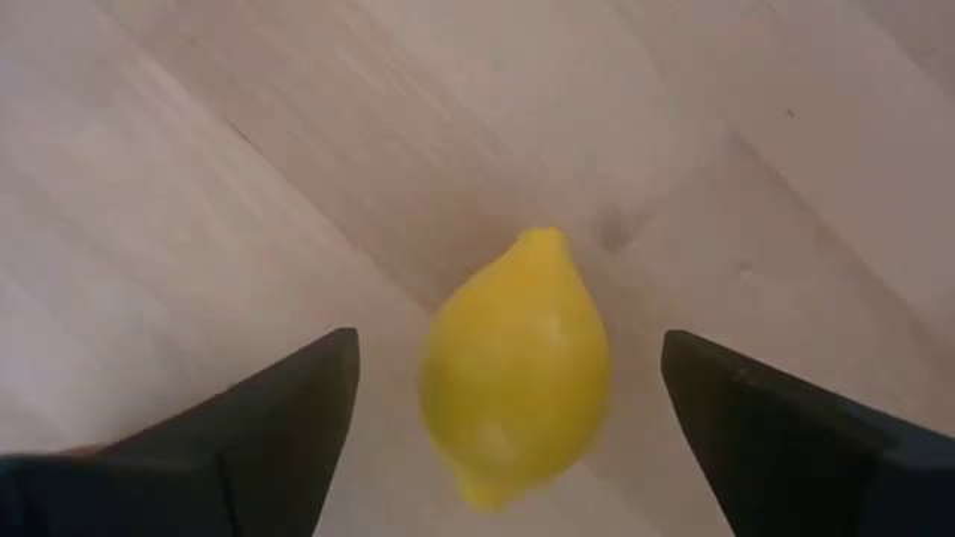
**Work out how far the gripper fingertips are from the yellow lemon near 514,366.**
About 0.4in

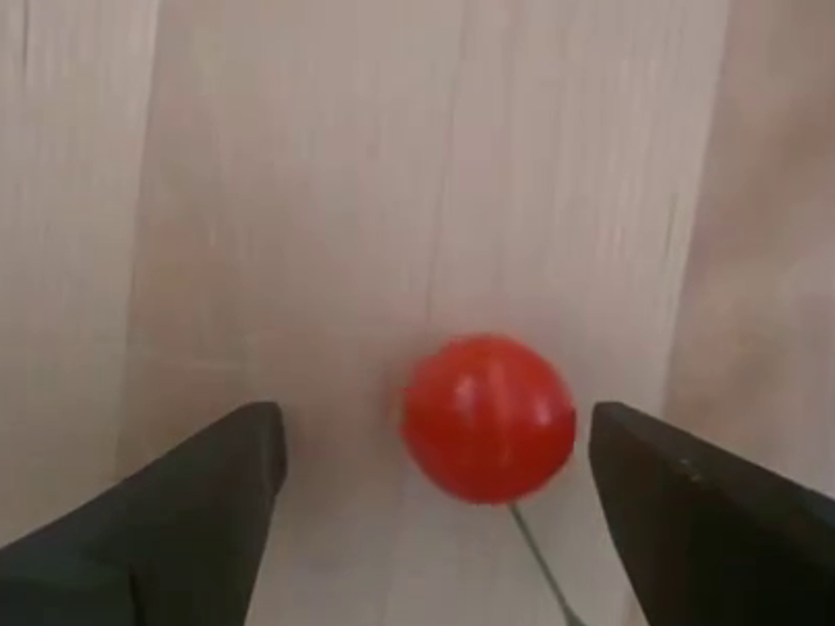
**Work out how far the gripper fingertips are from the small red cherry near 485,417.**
About 0.7in

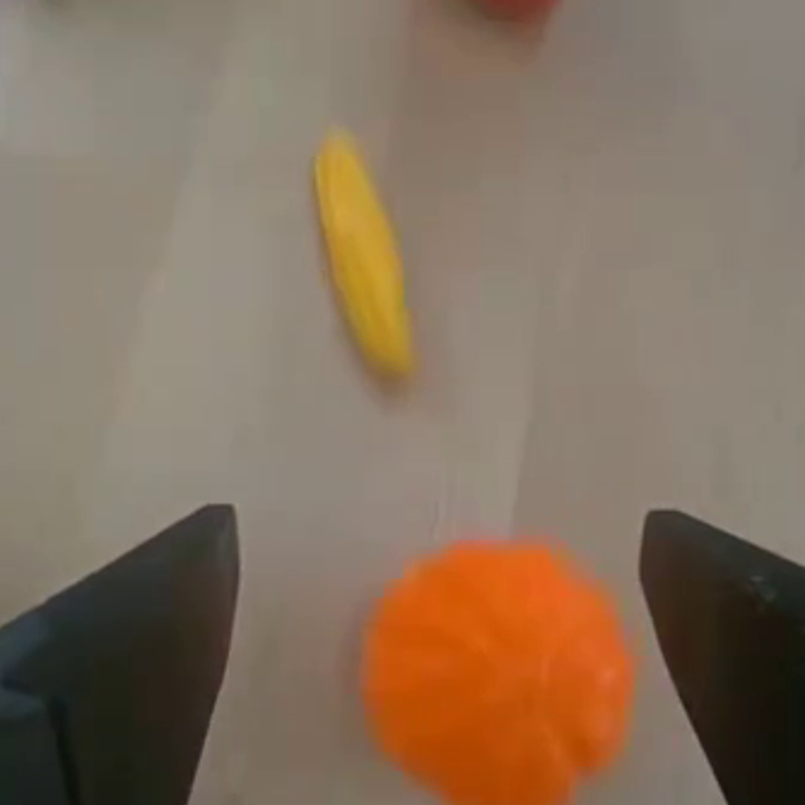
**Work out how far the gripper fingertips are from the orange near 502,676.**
About 1.6in

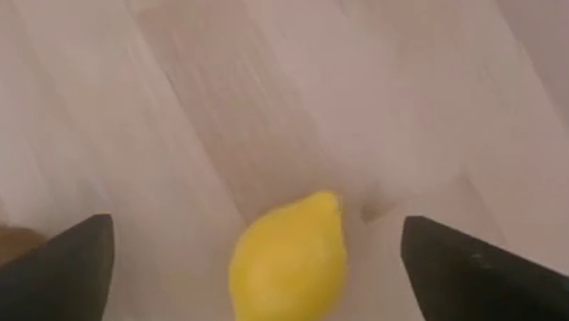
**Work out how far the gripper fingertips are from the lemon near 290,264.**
About 2.6in

